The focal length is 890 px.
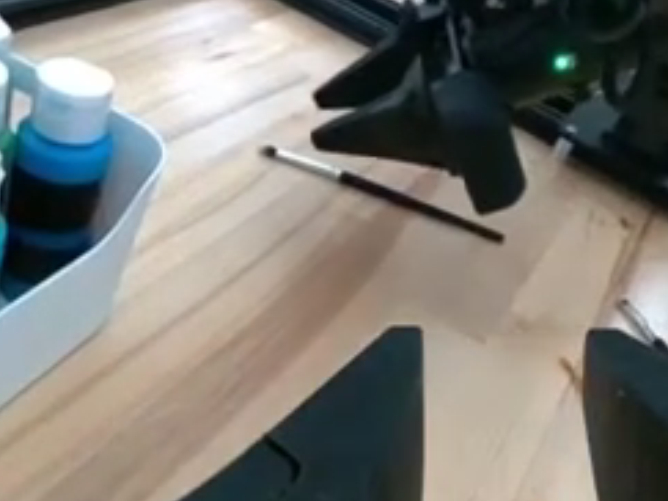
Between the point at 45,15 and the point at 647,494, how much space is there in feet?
1.849

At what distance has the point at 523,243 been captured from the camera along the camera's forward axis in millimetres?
536

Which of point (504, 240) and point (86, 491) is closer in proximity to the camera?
point (86, 491)

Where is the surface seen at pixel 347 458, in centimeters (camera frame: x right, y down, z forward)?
(0.1, 1.7, 7.3)

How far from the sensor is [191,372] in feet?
1.231

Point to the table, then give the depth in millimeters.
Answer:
(339, 282), 453 millimeters

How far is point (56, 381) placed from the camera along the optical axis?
1.154 ft

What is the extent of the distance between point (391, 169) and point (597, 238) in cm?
14.4

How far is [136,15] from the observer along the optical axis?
626mm

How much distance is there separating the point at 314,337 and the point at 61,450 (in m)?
0.127

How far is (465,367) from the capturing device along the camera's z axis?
427 millimetres

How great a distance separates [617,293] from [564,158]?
6.26 inches

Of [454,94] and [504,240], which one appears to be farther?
[504,240]

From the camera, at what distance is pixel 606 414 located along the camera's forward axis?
93 millimetres

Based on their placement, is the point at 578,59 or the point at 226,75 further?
the point at 226,75

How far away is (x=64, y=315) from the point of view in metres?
0.335

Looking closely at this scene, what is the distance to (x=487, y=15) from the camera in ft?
1.394

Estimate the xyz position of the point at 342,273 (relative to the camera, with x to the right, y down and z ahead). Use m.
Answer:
(0.005, 0.012, 0.460)
